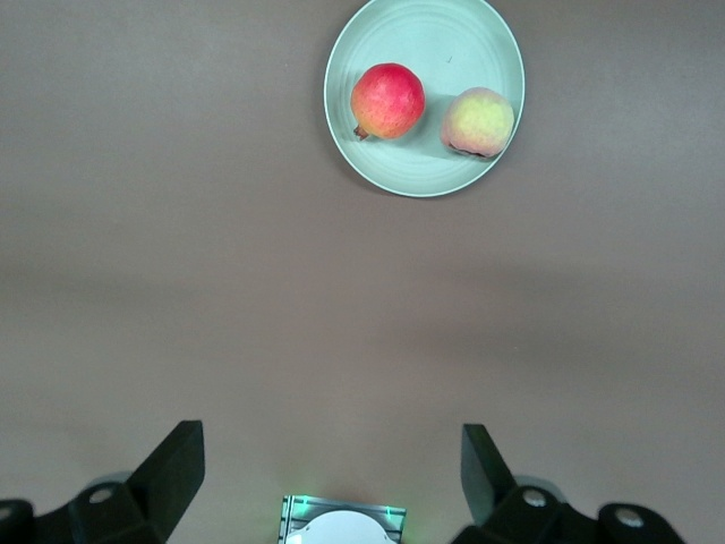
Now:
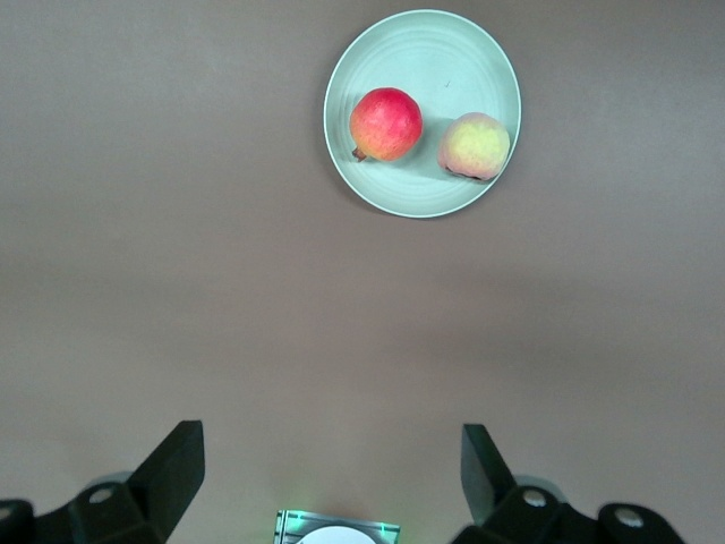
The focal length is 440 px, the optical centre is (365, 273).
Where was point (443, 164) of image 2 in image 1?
[446, 141]
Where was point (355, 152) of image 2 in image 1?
[356, 130]
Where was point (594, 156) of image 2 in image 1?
[599, 132]
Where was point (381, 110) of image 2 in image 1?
[383, 86]
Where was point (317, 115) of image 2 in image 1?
[317, 93]
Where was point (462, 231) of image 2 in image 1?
[466, 211]
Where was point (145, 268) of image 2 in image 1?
[145, 253]
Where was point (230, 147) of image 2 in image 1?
[229, 128]
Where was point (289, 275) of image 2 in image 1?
[291, 259]
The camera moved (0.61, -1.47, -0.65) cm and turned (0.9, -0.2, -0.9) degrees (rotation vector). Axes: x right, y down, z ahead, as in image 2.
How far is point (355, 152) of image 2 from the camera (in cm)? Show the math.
Same point in image 1: (356, 130)
Lens distortion: small
Without the rotation = (356, 130) rotated by (-0.9, 0.2, 0.9) degrees = (360, 138)
Shift in y = 138 - 152 = -14 px
Pixels from centre = 138 - 273 = -135 px
Depth = (focal length × move down - pixels from centre × move ahead) / shift = (440 × (-1.47) - (-135) × (-0.65)) / (-14) = (-646.8 - 87.75) / (-14) = -734.55 / (-14) = 52.5 cm
